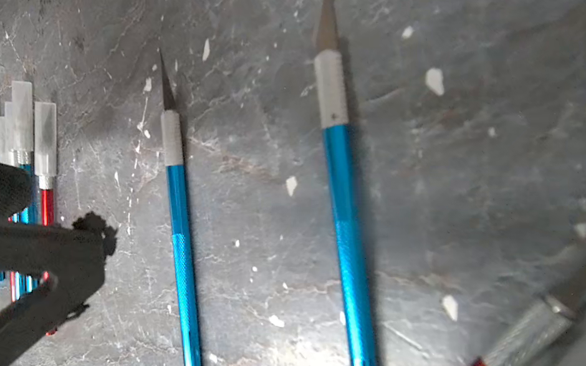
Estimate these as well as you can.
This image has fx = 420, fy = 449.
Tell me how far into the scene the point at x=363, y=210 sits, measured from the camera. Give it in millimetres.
137 millimetres.
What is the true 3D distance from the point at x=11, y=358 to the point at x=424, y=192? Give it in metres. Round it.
0.12 metres.
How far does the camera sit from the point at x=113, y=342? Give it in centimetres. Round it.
22 centimetres.
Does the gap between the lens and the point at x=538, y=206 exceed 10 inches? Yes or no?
No.
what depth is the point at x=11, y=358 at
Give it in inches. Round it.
3 inches.
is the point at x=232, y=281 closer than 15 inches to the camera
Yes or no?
Yes.
